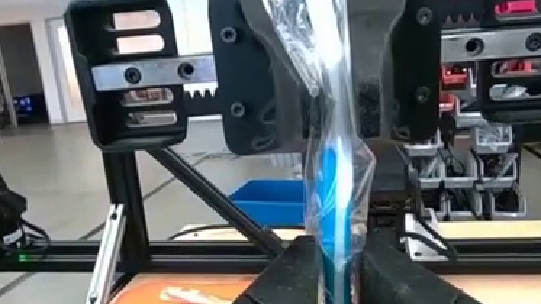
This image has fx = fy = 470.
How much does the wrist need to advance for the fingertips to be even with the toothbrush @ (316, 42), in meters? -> Around 0.012 m forward.
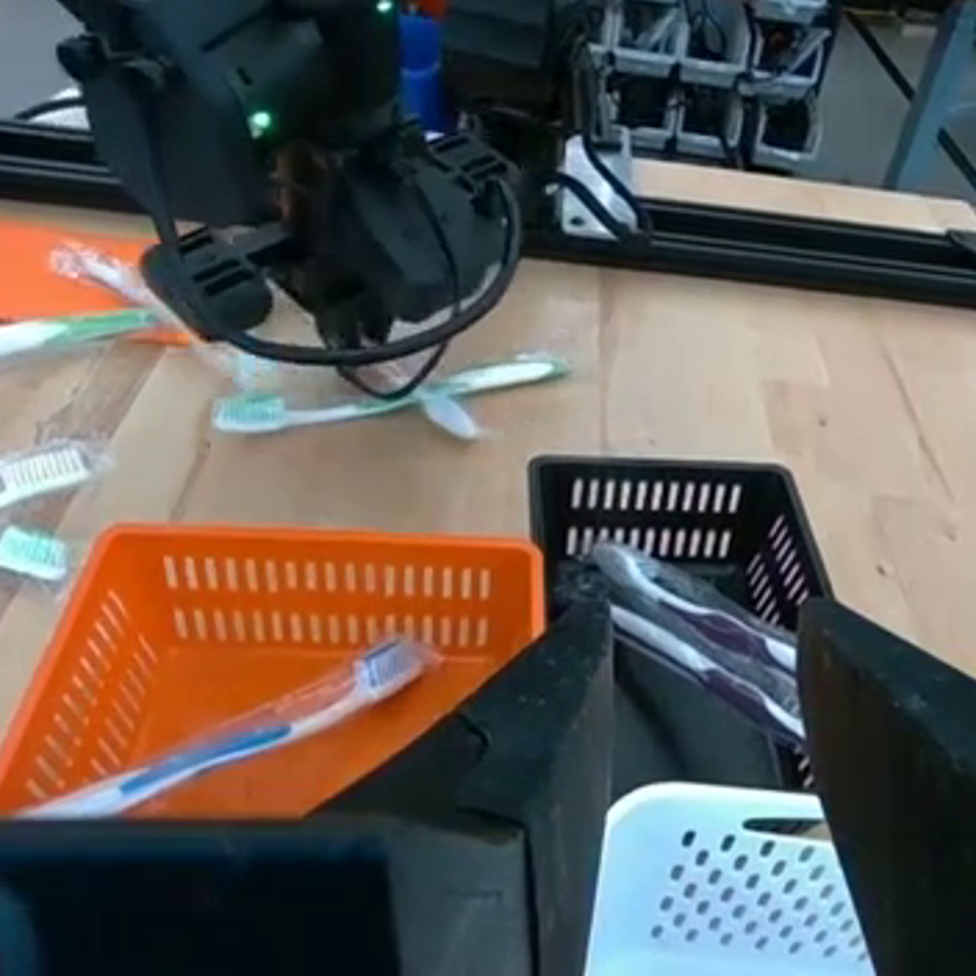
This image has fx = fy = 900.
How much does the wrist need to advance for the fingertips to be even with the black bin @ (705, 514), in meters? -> Around 0.264 m forward.
